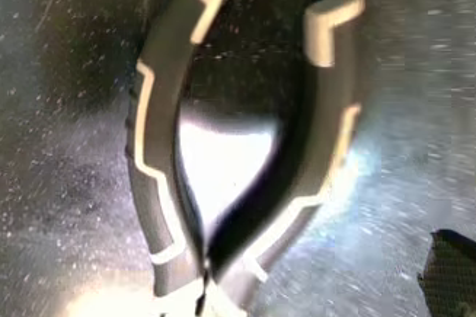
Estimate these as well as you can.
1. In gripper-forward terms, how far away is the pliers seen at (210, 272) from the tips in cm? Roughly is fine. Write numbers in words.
three centimetres
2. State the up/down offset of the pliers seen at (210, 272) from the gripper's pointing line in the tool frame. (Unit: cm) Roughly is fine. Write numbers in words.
down: three centimetres
